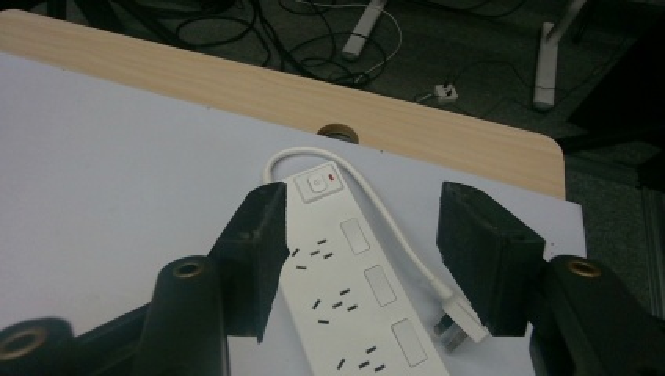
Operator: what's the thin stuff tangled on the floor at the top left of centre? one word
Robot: Cables
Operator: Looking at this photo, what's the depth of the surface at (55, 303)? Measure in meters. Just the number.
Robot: 0.278
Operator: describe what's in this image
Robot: A black two-fingered gripper is over a white power strip with its cord and plug, lying on a white sheet on a light wood table, with cables and furniture legs on the floor behind.
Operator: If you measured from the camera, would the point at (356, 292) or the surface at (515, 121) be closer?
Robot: point at (356, 292)
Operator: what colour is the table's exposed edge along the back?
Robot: Light wood / tan
